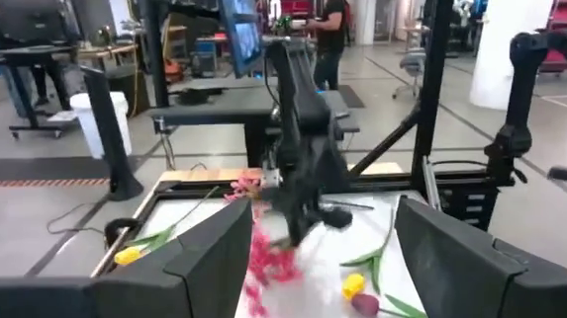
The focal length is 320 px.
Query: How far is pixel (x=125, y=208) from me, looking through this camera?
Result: about 2.43 m
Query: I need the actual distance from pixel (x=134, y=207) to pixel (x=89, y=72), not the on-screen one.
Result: about 1.01 m
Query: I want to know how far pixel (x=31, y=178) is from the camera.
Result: about 2.91 m
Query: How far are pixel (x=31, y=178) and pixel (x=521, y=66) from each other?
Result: about 3.58 m
